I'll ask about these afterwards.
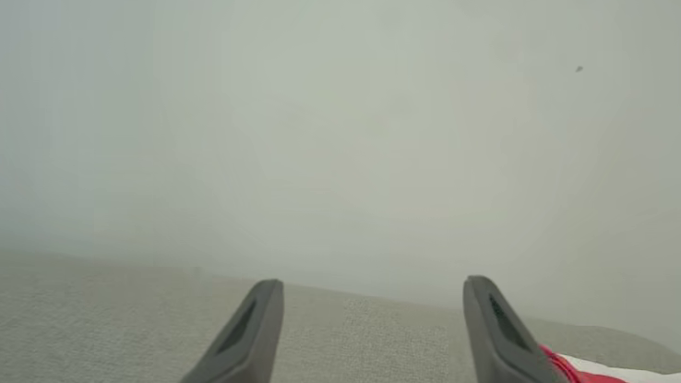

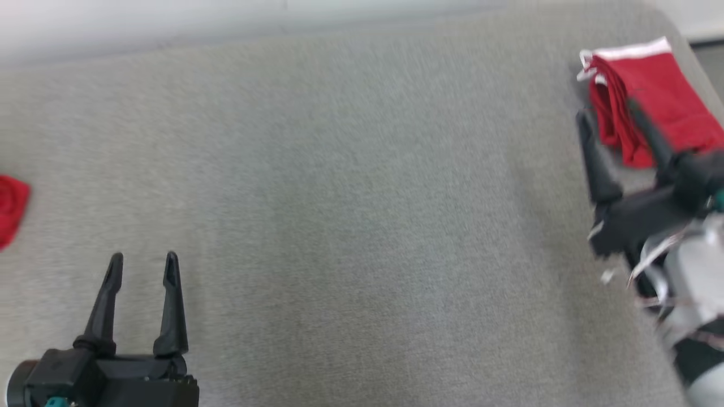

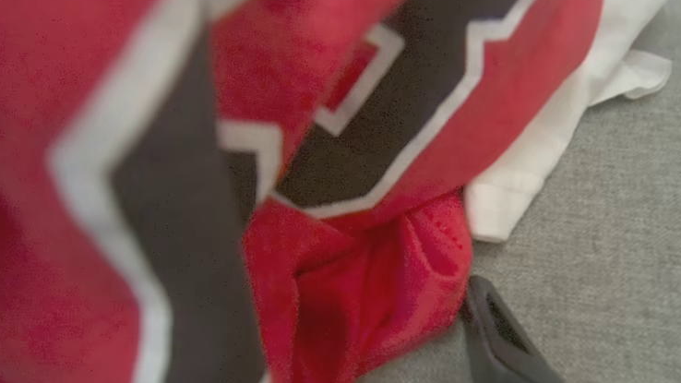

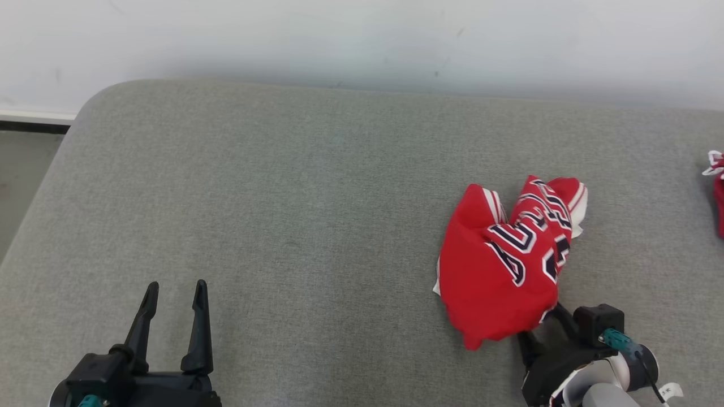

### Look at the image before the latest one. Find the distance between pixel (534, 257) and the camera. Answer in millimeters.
The range from the camera to pixel (534, 257) is 111 mm.

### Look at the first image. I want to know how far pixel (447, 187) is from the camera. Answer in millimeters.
Pixel (447, 187) is at a depth of 503 mm.

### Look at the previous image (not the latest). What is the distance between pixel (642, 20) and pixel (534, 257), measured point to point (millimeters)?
The Euclidean distance from pixel (642, 20) to pixel (534, 257) measures 78 mm.

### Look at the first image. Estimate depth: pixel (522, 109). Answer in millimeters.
Along the camera's viewing axis, pixel (522, 109) is 467 mm out.

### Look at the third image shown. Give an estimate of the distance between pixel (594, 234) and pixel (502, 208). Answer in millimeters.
Pixel (594, 234) and pixel (502, 208) sit about 27 mm from each other.

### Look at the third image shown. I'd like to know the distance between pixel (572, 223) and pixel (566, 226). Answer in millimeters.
The vector from pixel (572, 223) to pixel (566, 226) has a length of 2 mm.

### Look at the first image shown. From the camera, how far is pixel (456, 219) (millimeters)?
Along the camera's viewing axis, pixel (456, 219) is 510 mm out.

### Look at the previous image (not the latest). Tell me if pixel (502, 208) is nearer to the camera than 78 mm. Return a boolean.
false

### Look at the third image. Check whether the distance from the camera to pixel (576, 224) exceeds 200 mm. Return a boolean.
false

